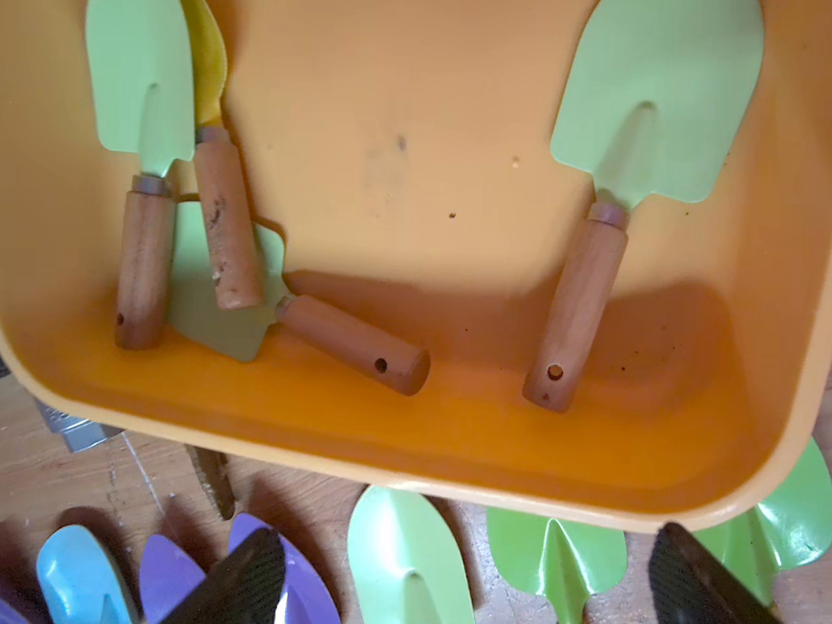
**how far sideways is the pale green shovel @ [660, 74] from the tool tip
(Unit: millimetres) Use signs: + is right.**
81

**Vertical offset of the pale green shovel @ [660, 74] w.r.t. gripper axis, tool frame. (Unit: millimetres) Positive means up.**
82

**Project the fingertip-to-pale green shovel @ [660, 74] vector onto the approach axis: how long is it? (Unit: millimetres)**
150

